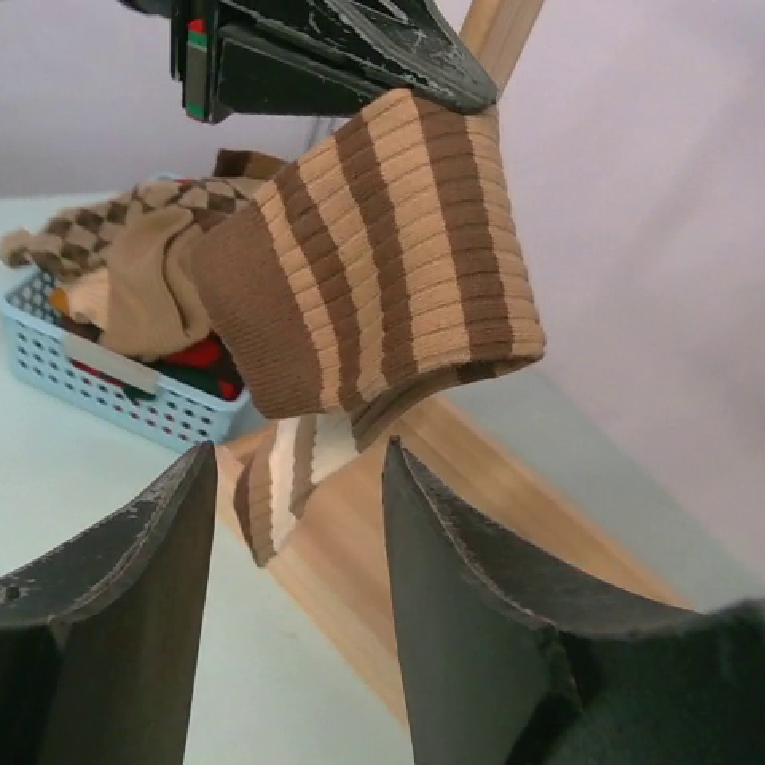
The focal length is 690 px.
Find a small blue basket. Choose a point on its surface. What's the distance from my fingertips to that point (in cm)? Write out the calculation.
Where the fingertips would meet: pixel (297, 461), depth ≈ 14.9 cm
Small blue basket: pixel (184, 418), depth ≈ 53.8 cm
Forward = object depth − fingertip depth = 53.8 − 14.9 = 38.9 cm
Right of the fingertips ≈ -9.3 cm
Down from the fingertips ≈ 1.1 cm
Straight-line distance = √(forward² + right² + down²) = √(38.9² + (-9.3)² + 1.1²) = 40.0 cm
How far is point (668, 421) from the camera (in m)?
0.707
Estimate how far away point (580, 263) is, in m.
0.748
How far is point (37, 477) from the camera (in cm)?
51.9
